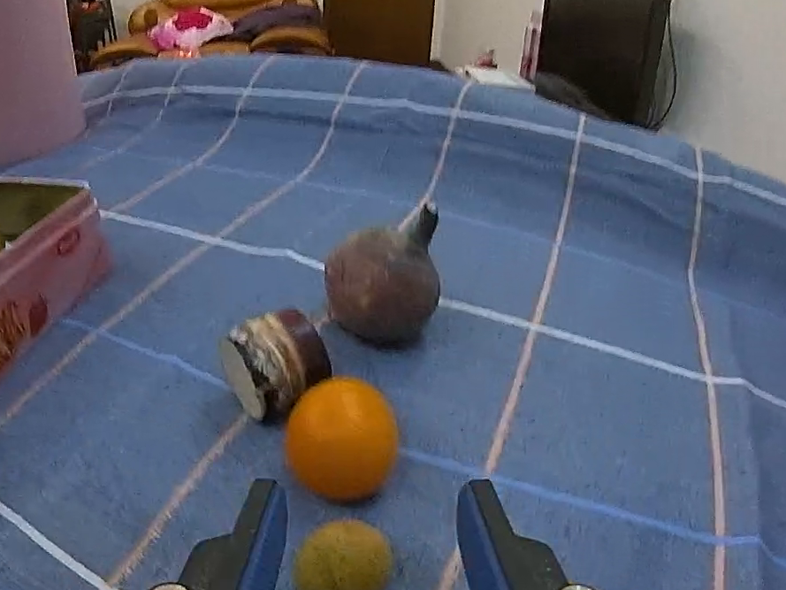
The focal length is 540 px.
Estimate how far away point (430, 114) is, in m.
0.359
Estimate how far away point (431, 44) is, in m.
3.943
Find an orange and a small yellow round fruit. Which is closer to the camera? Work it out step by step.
Orange: pixel (344, 438), depth ≈ 15.8 cm
Small yellow round fruit: pixel (344, 562), depth ≈ 13.4 cm
Comparison: 13.4 < 15.8
Closer: small yellow round fruit
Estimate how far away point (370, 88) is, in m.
0.380
